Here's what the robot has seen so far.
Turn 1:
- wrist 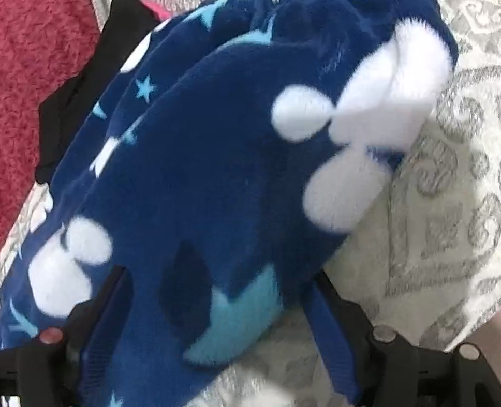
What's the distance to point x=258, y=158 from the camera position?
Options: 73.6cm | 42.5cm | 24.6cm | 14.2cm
14.2cm
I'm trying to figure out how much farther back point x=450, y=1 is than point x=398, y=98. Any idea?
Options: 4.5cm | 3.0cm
3.0cm
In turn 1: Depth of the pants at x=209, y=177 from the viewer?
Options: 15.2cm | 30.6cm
15.2cm
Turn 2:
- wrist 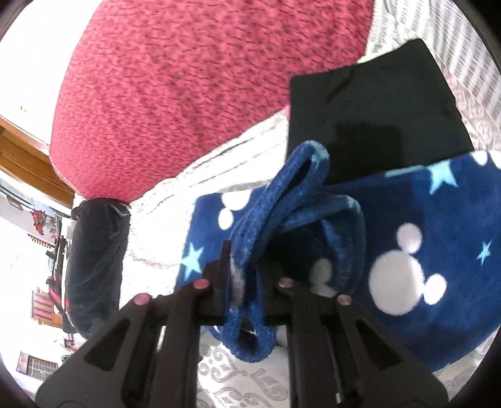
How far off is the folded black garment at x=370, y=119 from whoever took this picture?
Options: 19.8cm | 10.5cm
19.8cm
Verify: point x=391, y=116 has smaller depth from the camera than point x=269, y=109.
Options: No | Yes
Yes
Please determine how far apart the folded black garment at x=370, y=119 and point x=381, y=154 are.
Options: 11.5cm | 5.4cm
5.4cm
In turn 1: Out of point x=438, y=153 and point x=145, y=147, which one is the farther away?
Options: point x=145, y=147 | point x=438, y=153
point x=145, y=147
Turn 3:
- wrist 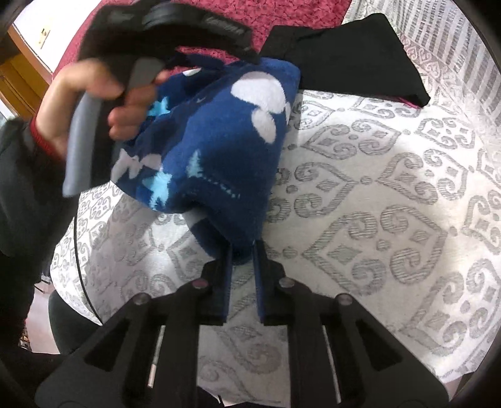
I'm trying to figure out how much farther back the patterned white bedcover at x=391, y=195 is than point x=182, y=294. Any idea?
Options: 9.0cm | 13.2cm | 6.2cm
6.2cm
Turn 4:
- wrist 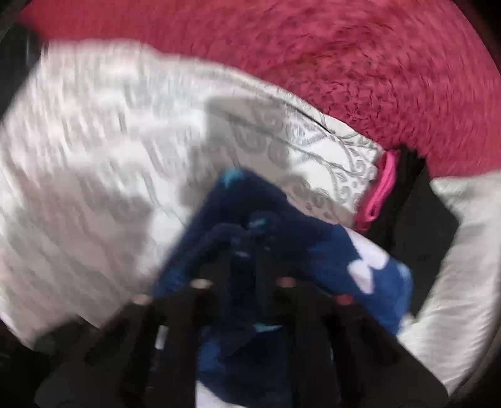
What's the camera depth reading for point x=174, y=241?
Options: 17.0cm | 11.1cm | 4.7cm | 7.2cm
17.0cm
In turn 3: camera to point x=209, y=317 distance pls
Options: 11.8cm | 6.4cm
6.4cm
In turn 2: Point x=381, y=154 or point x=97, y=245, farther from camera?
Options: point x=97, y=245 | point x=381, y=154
point x=97, y=245
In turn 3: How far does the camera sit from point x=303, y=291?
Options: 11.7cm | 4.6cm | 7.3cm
7.3cm
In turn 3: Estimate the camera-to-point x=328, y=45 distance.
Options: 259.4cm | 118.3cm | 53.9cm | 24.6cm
24.6cm
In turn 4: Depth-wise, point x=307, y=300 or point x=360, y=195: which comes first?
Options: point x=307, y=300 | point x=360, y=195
point x=307, y=300
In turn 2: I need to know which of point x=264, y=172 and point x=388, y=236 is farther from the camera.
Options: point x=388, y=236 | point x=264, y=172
point x=264, y=172
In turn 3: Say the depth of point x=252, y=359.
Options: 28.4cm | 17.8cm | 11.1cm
11.1cm
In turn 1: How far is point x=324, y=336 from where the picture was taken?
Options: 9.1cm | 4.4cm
9.1cm
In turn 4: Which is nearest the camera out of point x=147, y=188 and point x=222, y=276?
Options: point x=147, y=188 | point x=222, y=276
point x=222, y=276
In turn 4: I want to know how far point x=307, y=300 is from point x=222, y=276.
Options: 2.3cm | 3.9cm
3.9cm
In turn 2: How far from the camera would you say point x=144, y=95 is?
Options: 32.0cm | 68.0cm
32.0cm
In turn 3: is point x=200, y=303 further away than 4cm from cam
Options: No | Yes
Yes
